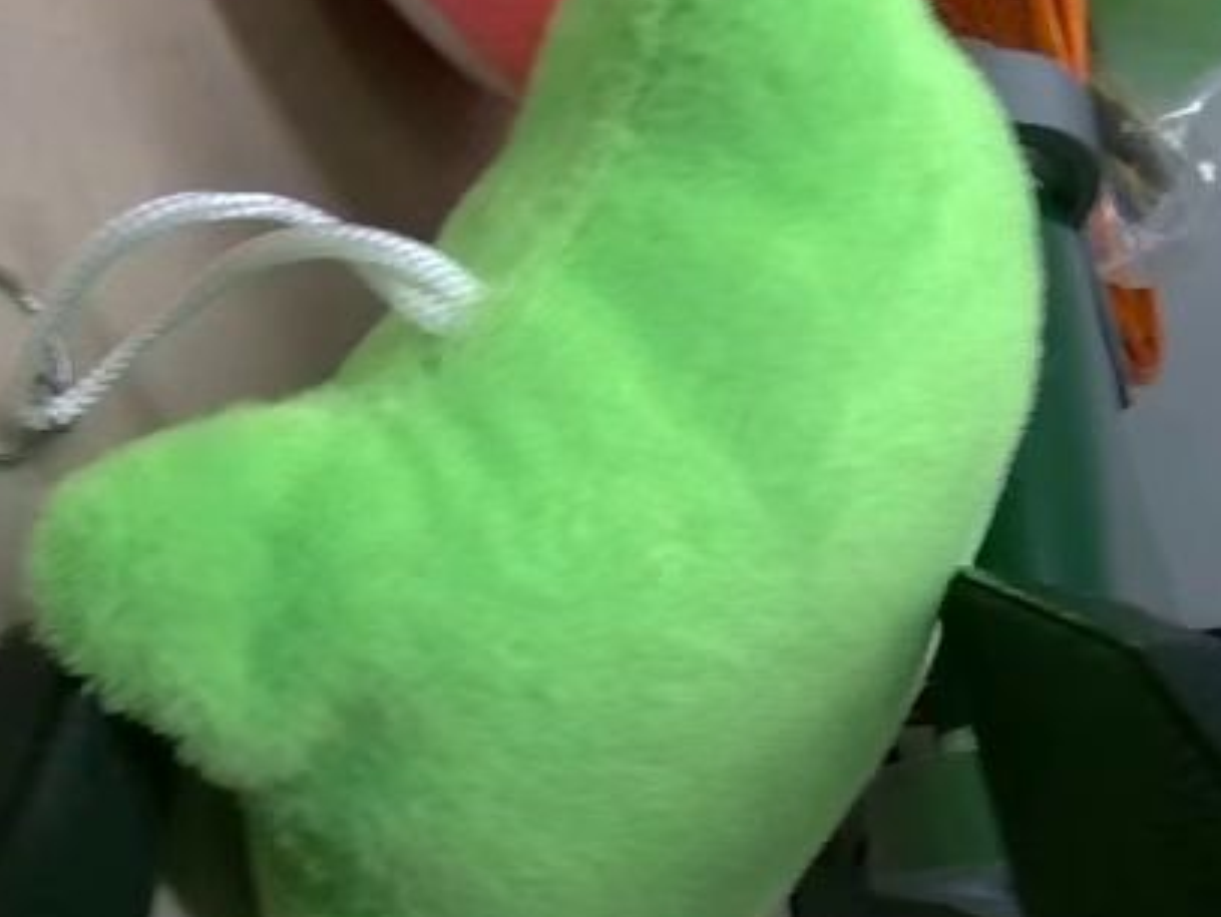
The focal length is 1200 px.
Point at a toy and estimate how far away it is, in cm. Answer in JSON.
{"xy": [536, 620], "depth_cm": 7.9}
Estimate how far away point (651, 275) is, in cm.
8.9
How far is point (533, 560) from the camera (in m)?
0.079
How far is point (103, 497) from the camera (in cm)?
7.7
